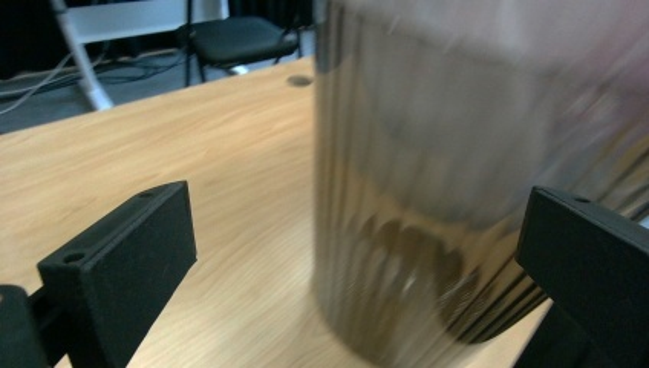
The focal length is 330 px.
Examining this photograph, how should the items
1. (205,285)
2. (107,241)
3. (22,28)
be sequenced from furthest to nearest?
(22,28) → (205,285) → (107,241)

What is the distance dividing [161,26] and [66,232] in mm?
1733

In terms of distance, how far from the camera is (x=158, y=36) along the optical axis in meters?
2.01

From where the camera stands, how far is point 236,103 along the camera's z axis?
1.826 feet

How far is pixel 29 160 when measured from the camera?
41.3cm

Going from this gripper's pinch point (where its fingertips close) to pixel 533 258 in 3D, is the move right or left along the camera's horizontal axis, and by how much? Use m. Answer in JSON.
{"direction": "right", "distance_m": 0.042}

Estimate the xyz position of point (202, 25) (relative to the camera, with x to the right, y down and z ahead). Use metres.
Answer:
(-0.480, -0.626, 1.301)

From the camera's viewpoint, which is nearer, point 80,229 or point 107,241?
point 107,241

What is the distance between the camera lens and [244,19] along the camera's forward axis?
138.6cm

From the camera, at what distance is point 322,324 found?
0.29m

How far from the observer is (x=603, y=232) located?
0.06 m

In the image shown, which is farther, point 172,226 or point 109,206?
point 109,206

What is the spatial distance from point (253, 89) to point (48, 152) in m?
0.31

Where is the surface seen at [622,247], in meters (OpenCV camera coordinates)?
(0.054, 0.012, 0.060)

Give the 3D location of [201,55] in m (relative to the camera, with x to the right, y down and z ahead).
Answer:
(-0.422, -0.439, 1.133)

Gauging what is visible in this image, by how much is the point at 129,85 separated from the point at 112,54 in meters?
0.27

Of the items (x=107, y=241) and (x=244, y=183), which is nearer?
(x=107, y=241)

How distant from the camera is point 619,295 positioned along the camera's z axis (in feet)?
0.20

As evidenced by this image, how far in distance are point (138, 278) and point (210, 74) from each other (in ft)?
5.58

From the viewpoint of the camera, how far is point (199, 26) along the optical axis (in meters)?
1.28

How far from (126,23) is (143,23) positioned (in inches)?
2.98

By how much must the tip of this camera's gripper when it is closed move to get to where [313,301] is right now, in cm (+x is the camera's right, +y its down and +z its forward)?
(-2.0, 9.9, 19.0)

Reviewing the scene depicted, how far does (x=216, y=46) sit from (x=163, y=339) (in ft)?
3.59

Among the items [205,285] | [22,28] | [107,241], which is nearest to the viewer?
[107,241]

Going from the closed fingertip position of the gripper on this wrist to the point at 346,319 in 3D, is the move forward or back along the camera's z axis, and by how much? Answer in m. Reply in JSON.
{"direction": "forward", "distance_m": 0.140}

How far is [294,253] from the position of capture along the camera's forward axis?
341 mm

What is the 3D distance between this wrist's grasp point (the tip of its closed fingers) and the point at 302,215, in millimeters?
272
